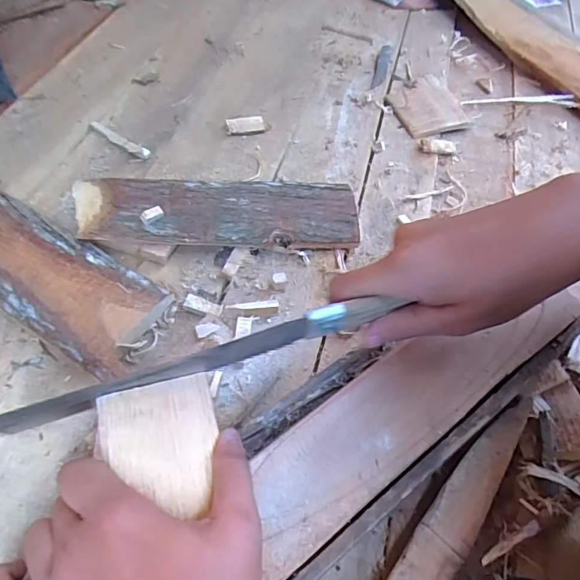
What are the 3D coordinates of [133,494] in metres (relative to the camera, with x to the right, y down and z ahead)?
(-0.075, 0.098, 0.218)

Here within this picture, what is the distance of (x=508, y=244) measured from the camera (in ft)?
0.744

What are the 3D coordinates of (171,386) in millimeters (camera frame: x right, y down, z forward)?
(-67, 55, 259)

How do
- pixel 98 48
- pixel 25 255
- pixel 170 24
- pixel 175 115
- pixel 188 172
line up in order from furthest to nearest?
pixel 170 24 → pixel 98 48 → pixel 175 115 → pixel 188 172 → pixel 25 255

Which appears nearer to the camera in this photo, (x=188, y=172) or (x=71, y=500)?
(x=71, y=500)

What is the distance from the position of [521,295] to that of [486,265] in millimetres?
24

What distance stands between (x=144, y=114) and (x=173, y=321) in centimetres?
29.3

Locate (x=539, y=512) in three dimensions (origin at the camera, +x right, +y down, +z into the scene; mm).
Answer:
(164, 146, 296)

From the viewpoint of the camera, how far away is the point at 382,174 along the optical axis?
1.596ft

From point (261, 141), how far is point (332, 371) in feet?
1.021

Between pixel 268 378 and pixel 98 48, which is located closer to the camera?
pixel 268 378

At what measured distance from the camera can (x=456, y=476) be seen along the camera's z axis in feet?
0.953

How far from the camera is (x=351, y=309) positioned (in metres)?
0.241

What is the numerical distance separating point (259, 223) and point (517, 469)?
0.905 ft

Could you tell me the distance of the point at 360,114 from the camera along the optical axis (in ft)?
1.771

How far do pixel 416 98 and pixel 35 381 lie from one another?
0.502 metres

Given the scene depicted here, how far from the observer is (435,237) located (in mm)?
236

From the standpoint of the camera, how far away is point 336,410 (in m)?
0.271

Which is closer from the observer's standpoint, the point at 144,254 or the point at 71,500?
the point at 71,500

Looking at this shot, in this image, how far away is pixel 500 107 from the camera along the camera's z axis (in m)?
0.565

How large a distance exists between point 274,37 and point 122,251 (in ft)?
1.358

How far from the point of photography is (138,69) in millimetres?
576

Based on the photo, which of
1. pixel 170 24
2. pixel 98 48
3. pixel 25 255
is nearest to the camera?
pixel 25 255
